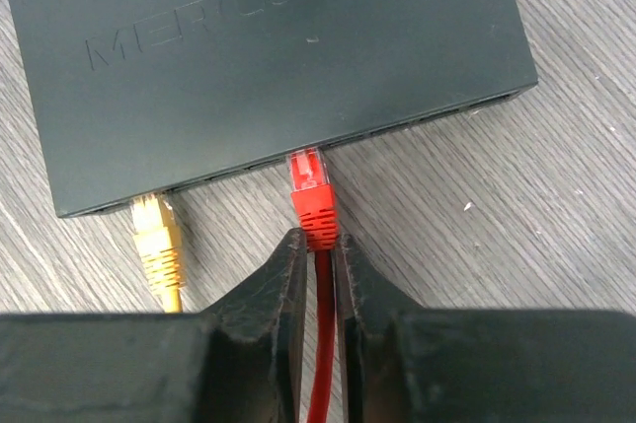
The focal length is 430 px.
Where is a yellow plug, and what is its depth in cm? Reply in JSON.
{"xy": [158, 241], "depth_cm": 14.4}
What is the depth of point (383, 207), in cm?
15.0
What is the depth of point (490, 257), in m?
0.145
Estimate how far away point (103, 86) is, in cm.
14.1
